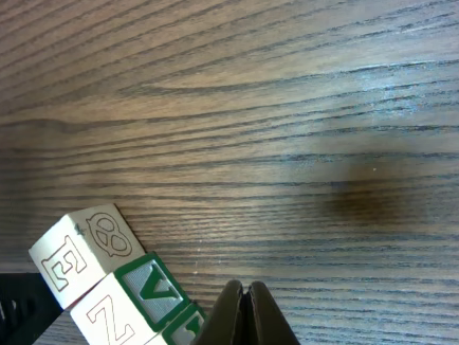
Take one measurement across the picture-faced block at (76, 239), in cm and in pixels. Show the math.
Real span ≈ 3.0 cm
Edges: (61, 218), (103, 278)
Span in pixels = sqrt((103 - 61)^2 + (278 - 218)^2) = 73 px
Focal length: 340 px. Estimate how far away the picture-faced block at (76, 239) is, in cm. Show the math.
Depth = focal length * real span / span in pixels = 340 * 3.0 / 73 = 14.0 cm
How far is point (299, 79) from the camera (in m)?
0.135
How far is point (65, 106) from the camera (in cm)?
17.3
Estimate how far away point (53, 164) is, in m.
0.178
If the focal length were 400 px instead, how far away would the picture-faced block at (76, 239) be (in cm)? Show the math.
Depth = focal length * real span / span in pixels = 400 * 3.0 / 73 = 16.4 cm
